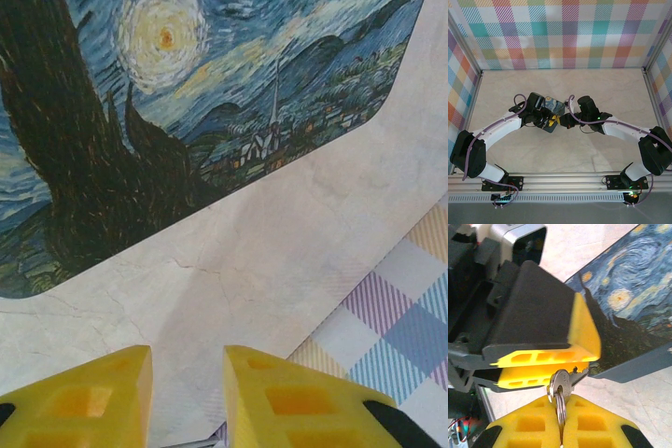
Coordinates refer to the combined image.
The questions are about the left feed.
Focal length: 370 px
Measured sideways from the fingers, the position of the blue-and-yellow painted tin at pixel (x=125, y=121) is 1.5cm left.
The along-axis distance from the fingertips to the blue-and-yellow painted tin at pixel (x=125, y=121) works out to 2.3cm.
